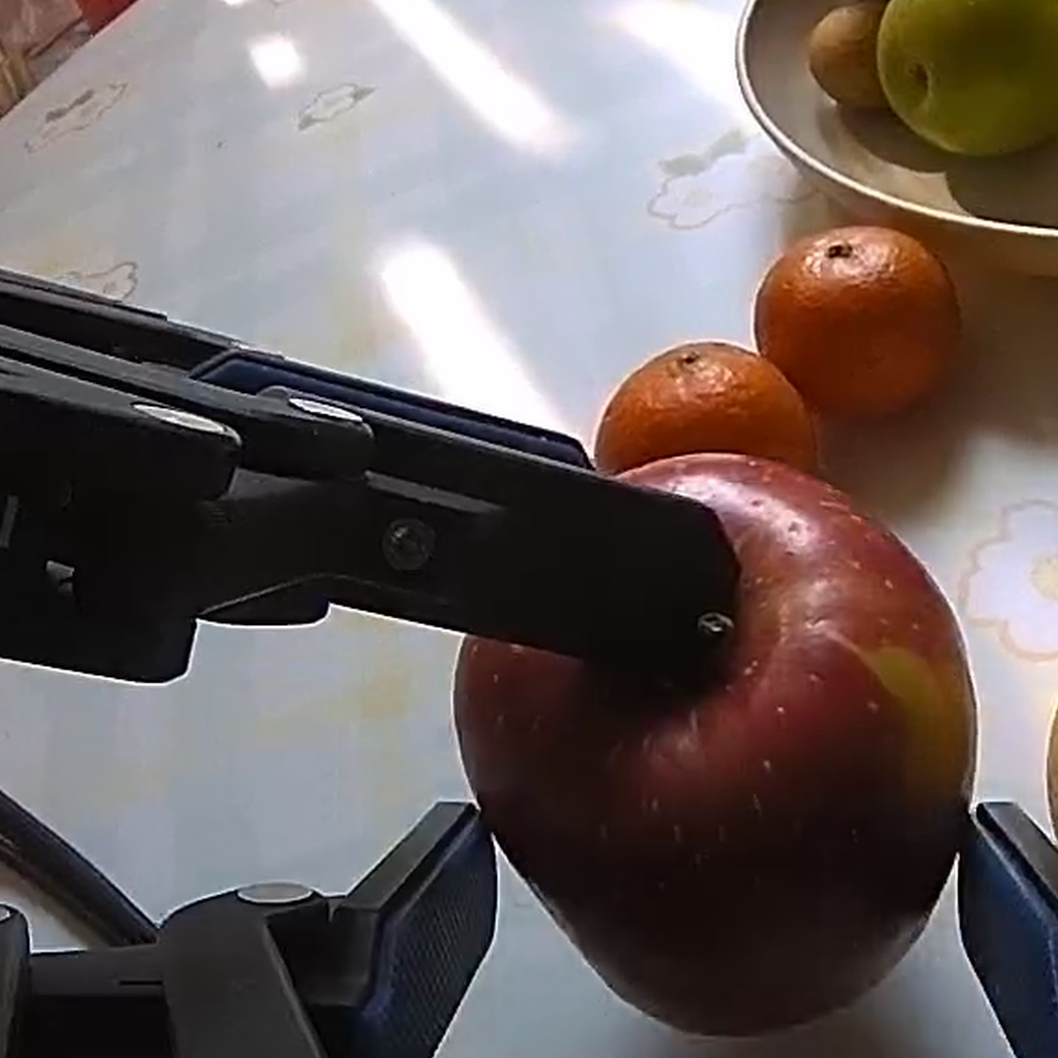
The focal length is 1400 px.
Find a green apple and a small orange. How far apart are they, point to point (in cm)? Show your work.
Green apple: pixel (992, 30), depth ≈ 27.2 cm
Small orange: pixel (858, 307), depth ≈ 24.5 cm
Gap across the image ≈ 7.0 cm
Depth gap = 27.2 − 24.5 = 2.7 cm
Distance = √(gap across the image² + depth gap²) = √(7.0² + 2.7²) = 7.5 cm
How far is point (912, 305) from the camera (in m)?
0.246
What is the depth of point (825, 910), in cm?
12.7
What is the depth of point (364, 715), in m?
0.249
